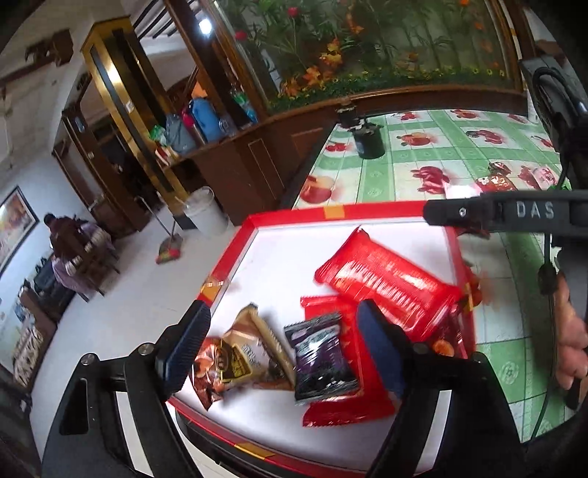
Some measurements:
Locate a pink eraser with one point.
I can't see the pink eraser here.
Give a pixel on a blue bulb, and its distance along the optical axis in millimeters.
I can't find the blue bulb in this picture.
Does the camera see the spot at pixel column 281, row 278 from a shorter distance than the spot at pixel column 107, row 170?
Yes.
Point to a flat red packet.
column 375, row 392
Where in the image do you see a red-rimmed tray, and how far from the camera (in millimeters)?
column 235, row 261, 292 mm
